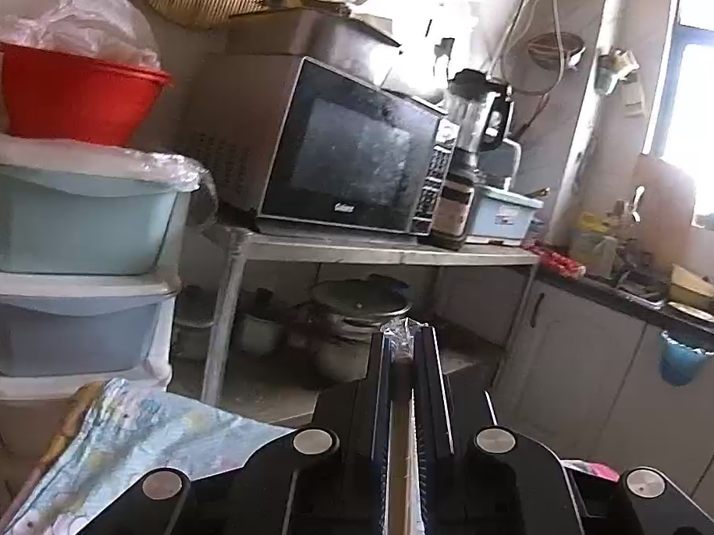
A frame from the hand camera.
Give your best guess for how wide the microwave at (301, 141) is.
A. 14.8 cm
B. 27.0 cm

B

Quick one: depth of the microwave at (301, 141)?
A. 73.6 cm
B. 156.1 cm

A

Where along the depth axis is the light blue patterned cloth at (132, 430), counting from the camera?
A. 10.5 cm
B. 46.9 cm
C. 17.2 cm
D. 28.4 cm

B

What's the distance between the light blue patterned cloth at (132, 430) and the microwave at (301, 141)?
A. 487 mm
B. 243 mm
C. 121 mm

A

